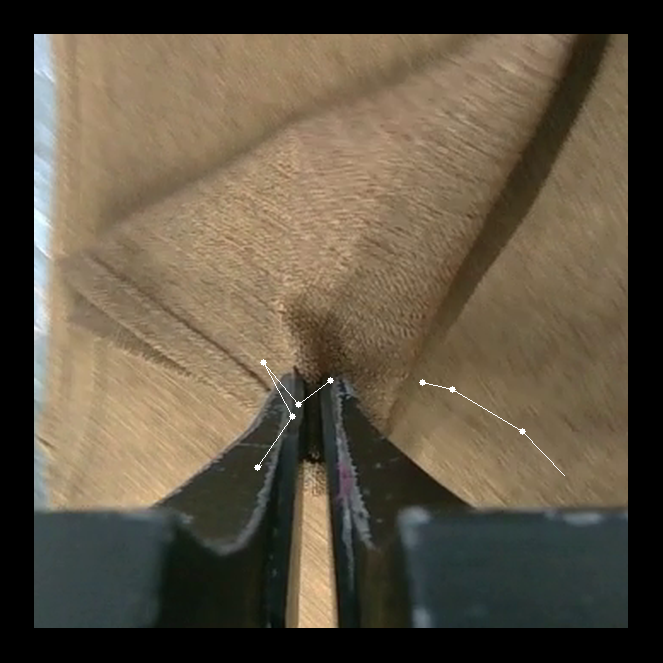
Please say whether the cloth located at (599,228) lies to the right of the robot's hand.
Yep
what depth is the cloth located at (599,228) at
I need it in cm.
11.8
